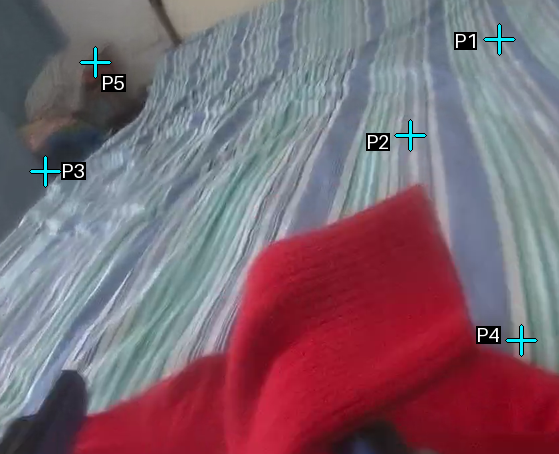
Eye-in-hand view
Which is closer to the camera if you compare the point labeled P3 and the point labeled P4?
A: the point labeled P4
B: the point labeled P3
A
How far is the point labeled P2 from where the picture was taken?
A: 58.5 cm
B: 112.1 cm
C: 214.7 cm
A
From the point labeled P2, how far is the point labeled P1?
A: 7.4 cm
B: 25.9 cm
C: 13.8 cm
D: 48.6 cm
D
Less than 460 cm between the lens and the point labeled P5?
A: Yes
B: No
A
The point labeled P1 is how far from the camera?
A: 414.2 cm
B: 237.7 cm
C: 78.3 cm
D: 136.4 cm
C
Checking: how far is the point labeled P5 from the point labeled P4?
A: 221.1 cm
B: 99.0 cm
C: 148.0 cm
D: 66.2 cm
A
